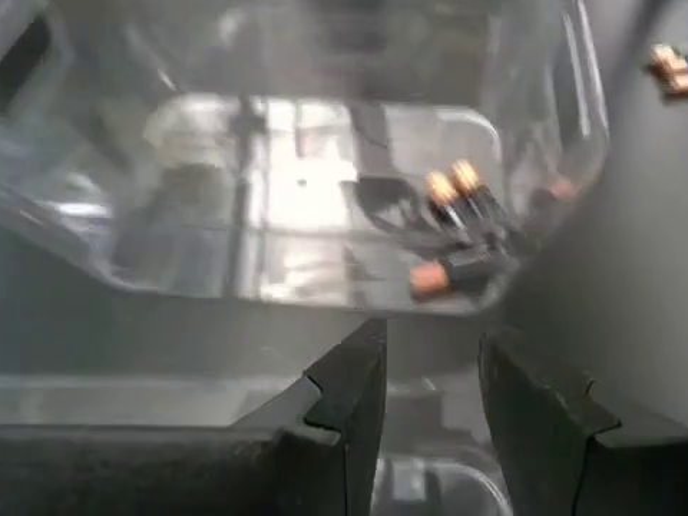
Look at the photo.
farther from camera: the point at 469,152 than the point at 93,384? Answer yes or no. yes
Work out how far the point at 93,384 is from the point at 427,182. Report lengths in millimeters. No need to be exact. 214mm
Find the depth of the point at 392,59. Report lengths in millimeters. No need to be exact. 342mm
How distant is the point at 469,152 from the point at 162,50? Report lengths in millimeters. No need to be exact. 220mm
